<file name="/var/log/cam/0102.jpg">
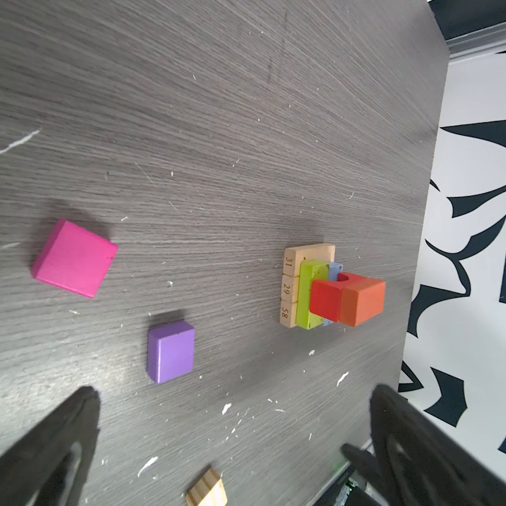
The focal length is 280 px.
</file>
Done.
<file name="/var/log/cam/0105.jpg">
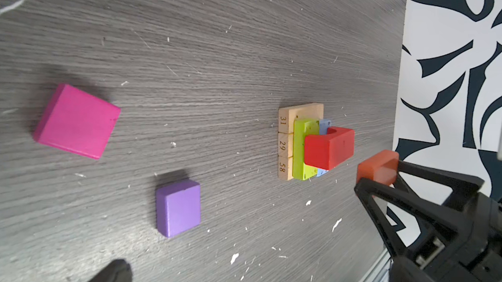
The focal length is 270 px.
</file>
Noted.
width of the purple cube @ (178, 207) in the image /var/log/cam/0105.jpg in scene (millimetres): 32
